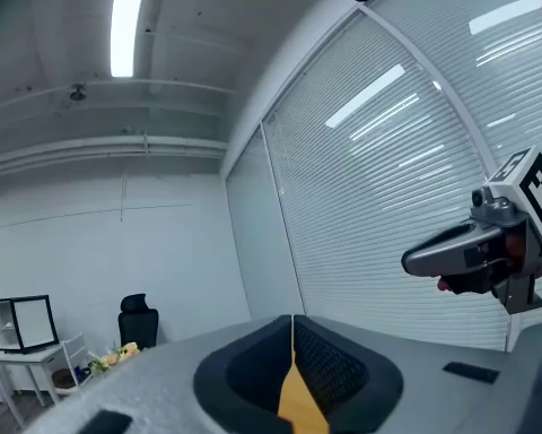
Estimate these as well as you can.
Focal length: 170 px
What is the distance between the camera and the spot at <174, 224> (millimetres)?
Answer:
Roughly 2027 mm from the viewpoint.
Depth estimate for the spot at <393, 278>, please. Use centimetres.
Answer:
57.3 cm.
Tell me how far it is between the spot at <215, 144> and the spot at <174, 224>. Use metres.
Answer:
1.116 m
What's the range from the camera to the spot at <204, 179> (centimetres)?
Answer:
Maybe 240.4 cm.
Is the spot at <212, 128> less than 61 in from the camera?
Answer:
no
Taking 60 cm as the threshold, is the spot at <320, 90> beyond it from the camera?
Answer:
yes
